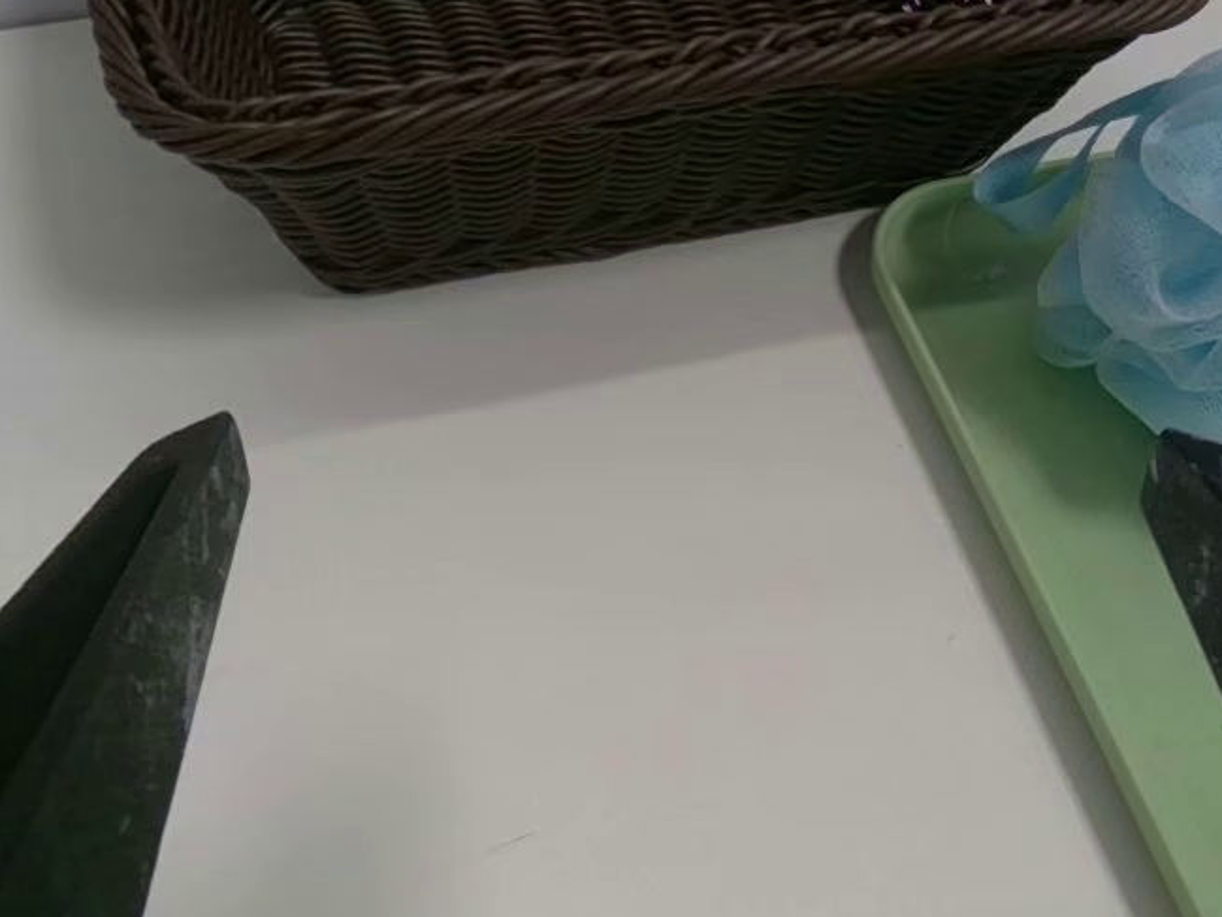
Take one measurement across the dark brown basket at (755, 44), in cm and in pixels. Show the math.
Real size ≈ 26.0 cm
Edges: (100, 50), (1115, 50)
Apparent size = 1115 - 100 = 1015 px
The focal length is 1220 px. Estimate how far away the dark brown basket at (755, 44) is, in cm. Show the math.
Distance = focal length * real size / apparent size = 1220 * 26.0 / 1015 = 31.3 cm
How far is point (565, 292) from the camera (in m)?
0.385
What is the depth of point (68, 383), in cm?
36.3
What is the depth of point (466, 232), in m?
0.359
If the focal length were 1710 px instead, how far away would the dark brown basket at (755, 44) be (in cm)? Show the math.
Distance = focal length * real size / apparent size = 1710 * 26.0 / 1015 = 43.8 cm
